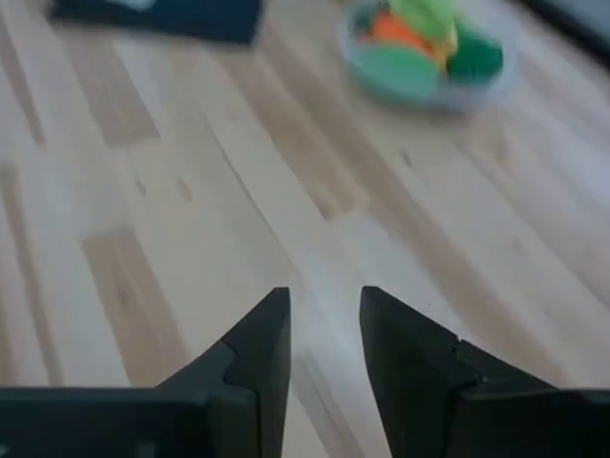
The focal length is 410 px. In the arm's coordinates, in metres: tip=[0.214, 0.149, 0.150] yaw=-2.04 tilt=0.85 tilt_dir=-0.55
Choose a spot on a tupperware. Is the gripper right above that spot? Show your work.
Tupperware: at (428, 48)
Going straight down, the gripper lands at: (279, 390)
Error right in the image ≈ 0.143 m
Error up in the image ≈ 0.318 m
Image right, in the arm's axes = (cos(yaw), sin(yaw)) = (cos(-2.04), sin(-2.04)) = (-0.452, -0.892)
Image up, in the arm's axes = (-sin(yaw), cos(yaw)) = (0.892, -0.452)
Move = error right * image right + error up * image up = 0.143 * (-0.452, -0.892) + 0.318 * (0.892, -0.452) = (0.219, -0.271) m
Target = tip + move = (0.214, 0.149) + (0.219, -0.271) = (0.433, -0.122) m
Length of the move = sqrt(0.219^2 + (-0.271)^2) = 0.348 m
Lined up (within 0.02 m)? 0.348 >= 0.02, so no
